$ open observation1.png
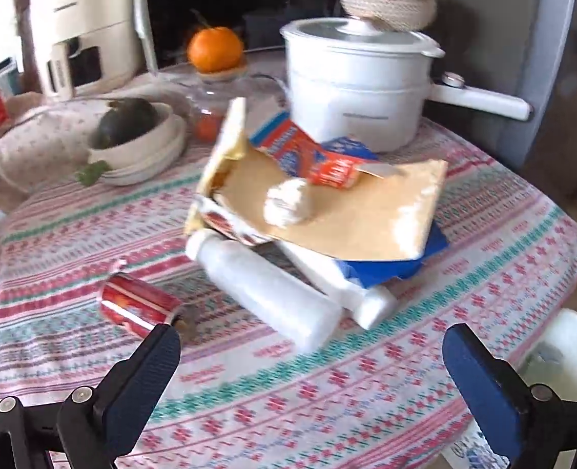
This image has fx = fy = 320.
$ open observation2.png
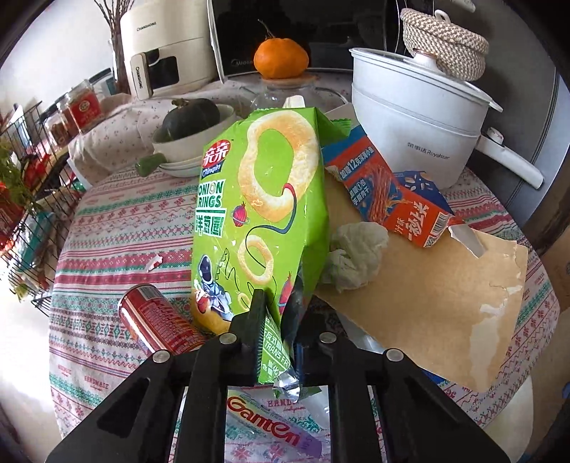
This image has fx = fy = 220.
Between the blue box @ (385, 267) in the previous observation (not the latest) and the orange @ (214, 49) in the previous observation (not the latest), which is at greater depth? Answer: orange
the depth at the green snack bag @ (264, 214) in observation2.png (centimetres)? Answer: 9.7
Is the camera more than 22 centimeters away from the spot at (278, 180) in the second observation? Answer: no
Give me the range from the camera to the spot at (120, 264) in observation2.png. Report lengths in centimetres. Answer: 23.1
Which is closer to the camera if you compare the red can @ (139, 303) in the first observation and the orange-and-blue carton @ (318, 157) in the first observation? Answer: red can
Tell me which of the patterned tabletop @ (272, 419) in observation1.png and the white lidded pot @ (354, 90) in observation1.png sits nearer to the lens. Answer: patterned tabletop
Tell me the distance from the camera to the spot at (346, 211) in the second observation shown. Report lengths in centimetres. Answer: 14.3
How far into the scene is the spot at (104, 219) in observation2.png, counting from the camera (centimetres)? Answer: 28.4
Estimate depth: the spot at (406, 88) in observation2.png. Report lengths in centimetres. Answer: 17.2
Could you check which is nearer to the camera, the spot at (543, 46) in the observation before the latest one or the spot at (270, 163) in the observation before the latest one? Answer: spot at (270, 163) in the observation before the latest one
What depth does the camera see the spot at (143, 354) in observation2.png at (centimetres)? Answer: 16.6
